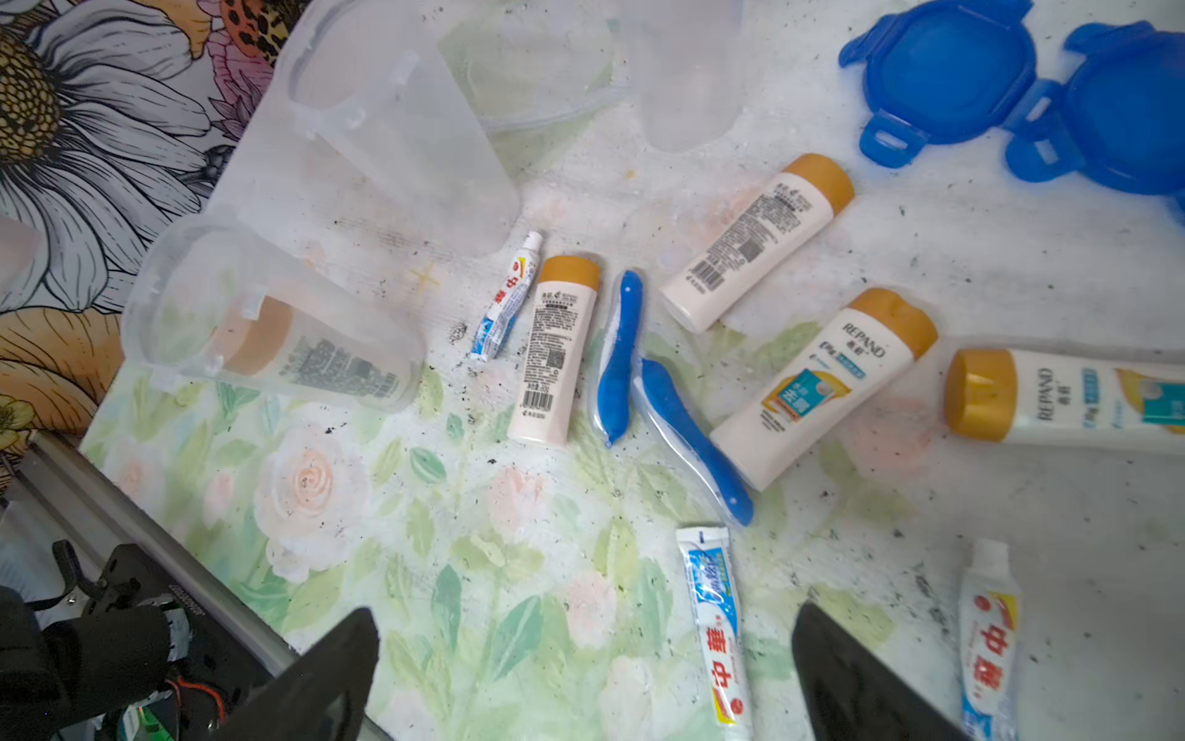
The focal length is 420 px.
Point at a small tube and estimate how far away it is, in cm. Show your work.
Location: (569, 276)
Opposite edges: (534, 443), (574, 256)
Size in the image = sqrt((574 - 534)^2 + (443 - 256)^2) = 191 px
Physical size ≈ 11.7 cm
Distance = focal length * physical size / size in the image = 420 * 11.7 / 191 = 25.7 cm
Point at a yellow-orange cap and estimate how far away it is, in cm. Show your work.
Location: (816, 168)
Opposite edges: (799, 157), (850, 202)
Size in the image = sqrt((850 - 799)^2 + (202 - 157)^2) = 68 px
Physical size ≈ 3.8 cm
Distance = focal length * physical size / size in the image = 420 * 3.8 / 68 = 23.5 cm
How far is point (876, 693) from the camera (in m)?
0.068
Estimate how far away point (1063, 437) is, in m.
0.187
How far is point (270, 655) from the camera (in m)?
0.296
